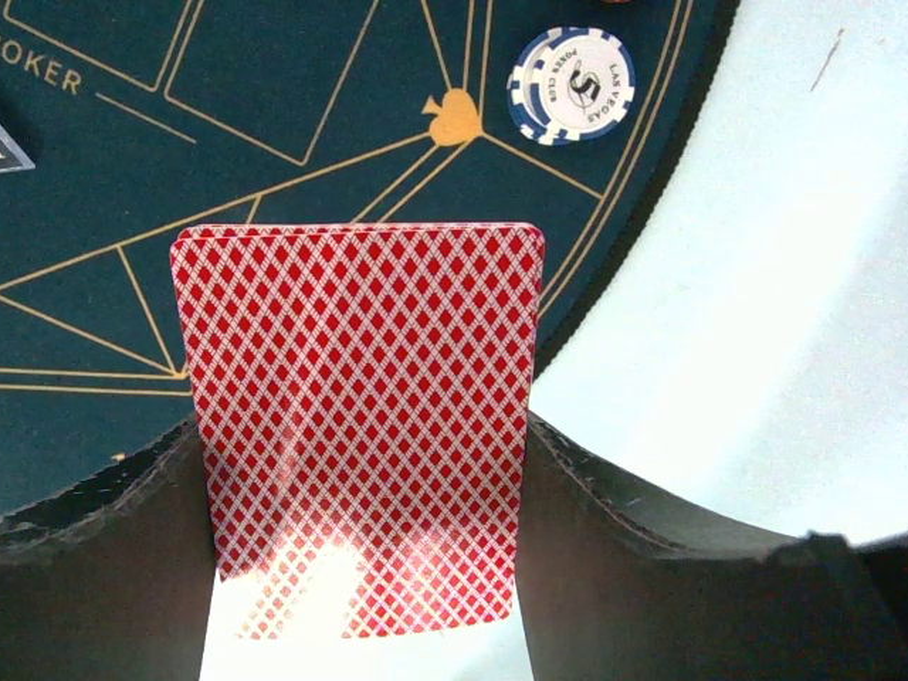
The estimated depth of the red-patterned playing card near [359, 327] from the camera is 107 millimeters.
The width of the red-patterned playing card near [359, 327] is 61 millimeters.
